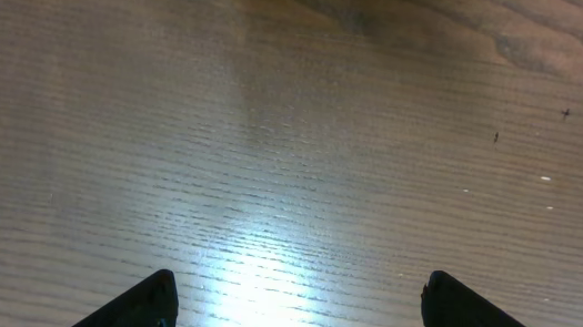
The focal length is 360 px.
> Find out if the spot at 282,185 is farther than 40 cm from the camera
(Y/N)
N
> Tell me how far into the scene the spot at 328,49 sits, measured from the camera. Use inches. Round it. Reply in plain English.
The spot at 328,49 sits 7 in from the camera.
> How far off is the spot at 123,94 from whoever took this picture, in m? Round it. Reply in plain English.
The spot at 123,94 has a depth from the camera of 0.17 m.
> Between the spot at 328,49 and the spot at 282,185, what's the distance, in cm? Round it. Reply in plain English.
The estimated distance from the spot at 282,185 to the spot at 328,49 is 7 cm.
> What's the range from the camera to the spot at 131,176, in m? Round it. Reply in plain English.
The spot at 131,176 has a depth from the camera of 0.18 m.
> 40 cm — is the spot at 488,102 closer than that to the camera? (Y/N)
Y
